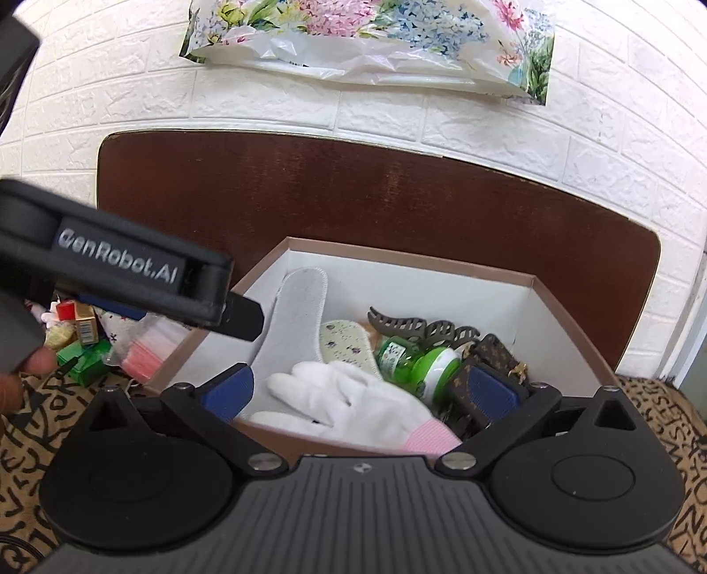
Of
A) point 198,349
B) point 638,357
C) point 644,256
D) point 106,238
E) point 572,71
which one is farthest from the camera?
point 638,357

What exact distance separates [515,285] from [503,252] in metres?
0.04

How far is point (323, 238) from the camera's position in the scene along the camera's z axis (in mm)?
380

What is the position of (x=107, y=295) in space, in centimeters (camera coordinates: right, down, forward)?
(-6.2, 0.2, 6.2)

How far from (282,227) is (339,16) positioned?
260 mm

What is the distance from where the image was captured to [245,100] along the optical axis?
35.0 cm

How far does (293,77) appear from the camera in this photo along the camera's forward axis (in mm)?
338

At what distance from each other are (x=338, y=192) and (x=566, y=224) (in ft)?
0.91

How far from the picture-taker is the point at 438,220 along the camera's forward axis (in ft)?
1.18

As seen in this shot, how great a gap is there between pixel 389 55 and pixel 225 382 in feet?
1.17

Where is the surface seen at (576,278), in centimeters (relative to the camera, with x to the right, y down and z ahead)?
(27.9, -1.0, 36.5)

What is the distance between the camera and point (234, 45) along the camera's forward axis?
0.931 feet

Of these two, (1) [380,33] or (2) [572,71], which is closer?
(1) [380,33]

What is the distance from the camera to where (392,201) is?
35.9 cm

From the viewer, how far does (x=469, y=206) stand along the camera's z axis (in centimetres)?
35.2

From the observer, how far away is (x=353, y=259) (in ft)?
1.22

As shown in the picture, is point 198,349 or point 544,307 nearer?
point 198,349

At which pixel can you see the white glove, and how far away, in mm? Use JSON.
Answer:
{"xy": [340, 404], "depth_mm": 231}
